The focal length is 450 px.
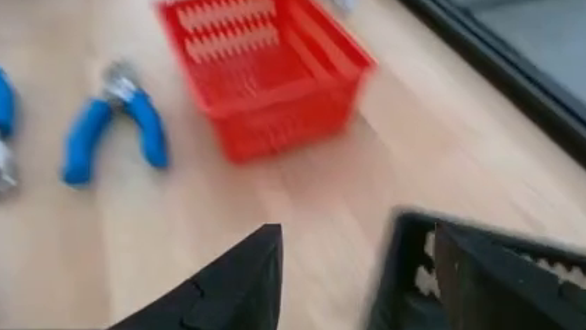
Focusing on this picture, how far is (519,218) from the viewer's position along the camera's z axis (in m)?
0.264

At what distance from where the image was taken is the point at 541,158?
296 millimetres

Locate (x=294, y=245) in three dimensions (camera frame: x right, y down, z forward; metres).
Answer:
(0.001, 0.046, 0.261)

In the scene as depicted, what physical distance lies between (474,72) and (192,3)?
0.237 m

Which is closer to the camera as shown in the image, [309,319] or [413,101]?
[309,319]

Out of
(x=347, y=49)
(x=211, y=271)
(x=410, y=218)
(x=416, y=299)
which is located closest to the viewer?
(x=211, y=271)

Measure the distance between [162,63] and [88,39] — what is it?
0.309 ft

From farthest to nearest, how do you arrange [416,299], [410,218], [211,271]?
1. [416,299]
2. [410,218]
3. [211,271]

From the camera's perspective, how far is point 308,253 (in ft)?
0.843

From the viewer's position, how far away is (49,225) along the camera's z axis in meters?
0.282

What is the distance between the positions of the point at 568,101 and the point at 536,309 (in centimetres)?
31.3

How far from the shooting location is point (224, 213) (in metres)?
0.281

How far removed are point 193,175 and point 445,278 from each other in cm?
23.2

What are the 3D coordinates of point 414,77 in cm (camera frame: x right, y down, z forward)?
(10.1, -7.2, 37.0)

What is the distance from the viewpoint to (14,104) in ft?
1.164

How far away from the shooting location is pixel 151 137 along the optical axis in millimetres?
312

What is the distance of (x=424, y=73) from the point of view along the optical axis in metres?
0.372

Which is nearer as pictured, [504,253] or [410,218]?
[504,253]

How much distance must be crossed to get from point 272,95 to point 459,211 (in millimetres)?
133

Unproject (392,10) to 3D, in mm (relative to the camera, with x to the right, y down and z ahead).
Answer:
(102, -157, 455)

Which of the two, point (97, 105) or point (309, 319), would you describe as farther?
point (97, 105)

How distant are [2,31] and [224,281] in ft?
1.649

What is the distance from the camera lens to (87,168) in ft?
0.990
